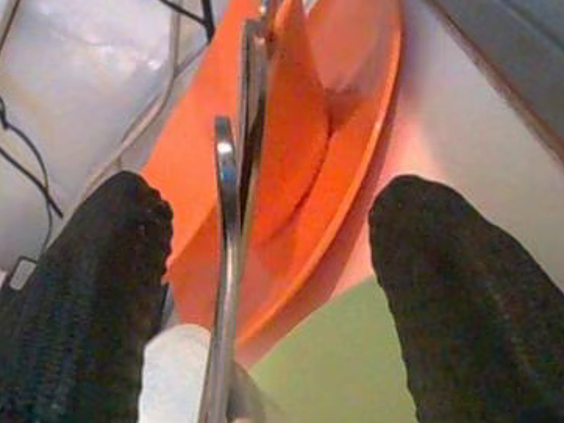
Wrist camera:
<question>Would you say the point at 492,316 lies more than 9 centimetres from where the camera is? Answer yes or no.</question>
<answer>No</answer>
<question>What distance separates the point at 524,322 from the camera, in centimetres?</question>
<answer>7.1</answer>
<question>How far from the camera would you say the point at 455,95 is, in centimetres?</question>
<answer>23.7</answer>
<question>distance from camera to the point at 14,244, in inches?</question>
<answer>24.6</answer>
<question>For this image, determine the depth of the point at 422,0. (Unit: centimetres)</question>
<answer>29.5</answer>
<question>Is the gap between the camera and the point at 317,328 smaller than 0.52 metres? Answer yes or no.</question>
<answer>Yes</answer>
